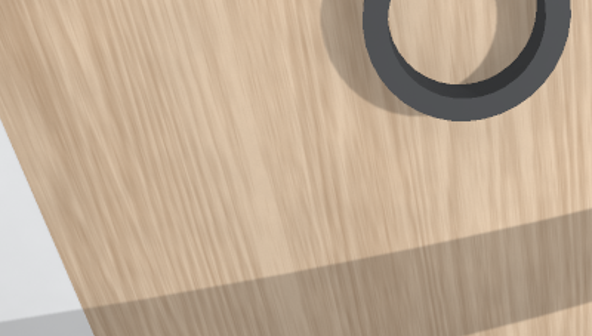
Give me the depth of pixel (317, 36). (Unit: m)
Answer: Around 0.389 m.
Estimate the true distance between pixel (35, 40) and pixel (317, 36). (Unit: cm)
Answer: It's about 14.4 cm.
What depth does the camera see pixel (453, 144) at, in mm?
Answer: I'd say 404 mm.
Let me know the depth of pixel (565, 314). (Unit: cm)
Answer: Roughly 44.0 cm from the viewpoint.
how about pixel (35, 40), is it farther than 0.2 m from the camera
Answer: yes
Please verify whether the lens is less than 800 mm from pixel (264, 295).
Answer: yes
